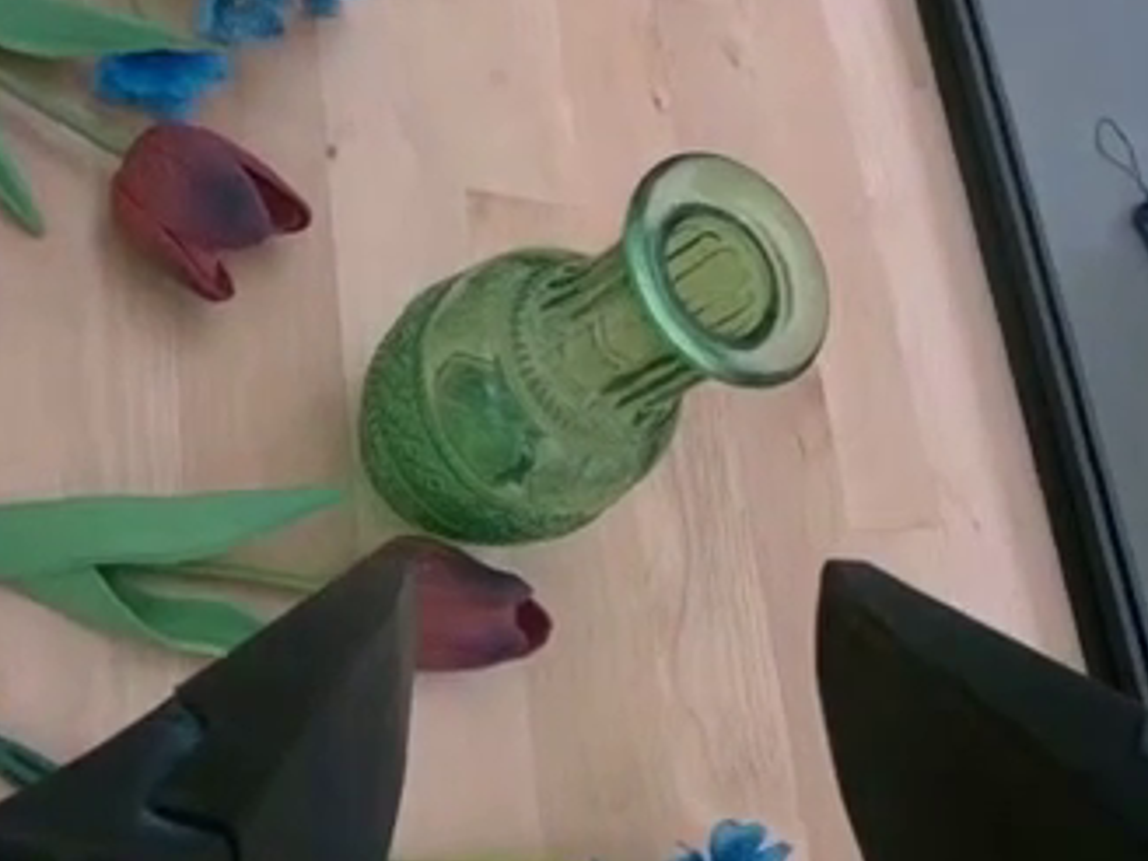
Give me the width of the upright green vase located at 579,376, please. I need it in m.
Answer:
about 0.059 m
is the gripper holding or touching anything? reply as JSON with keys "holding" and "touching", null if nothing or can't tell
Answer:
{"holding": null, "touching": null}
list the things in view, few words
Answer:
green glass vase, two dark red tulips, blue flowers, green leaves, wooden table, black gripper fingers, thin dark cord loop
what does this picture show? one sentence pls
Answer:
A wrist camera looks down at a green glass vase on a light wooden table, with dark red tulips and blue flowers around it and two open black gripper fingers in the foreground.
